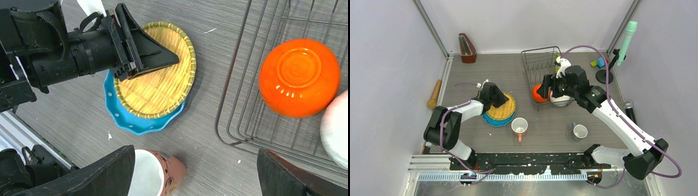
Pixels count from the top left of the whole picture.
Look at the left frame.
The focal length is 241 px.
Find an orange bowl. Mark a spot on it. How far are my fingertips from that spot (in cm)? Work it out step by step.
Where the fingertips would meet: pixel (193, 152), depth ≈ 14.9 cm
Orange bowl: pixel (299, 77), depth ≈ 29.3 cm
Forward = object depth − fingertip depth = 29.3 − 14.9 = 14.4 cm
Right of the fingertips ≈ 12.6 cm
Down from the fingertips ≈ -7.5 cm
Total distance = √(forward² + right² + down²) = √(14.4² + 12.6² + (-7.5)²) = 20.6 cm
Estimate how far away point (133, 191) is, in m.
0.359
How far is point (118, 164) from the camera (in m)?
0.123
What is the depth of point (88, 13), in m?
0.352
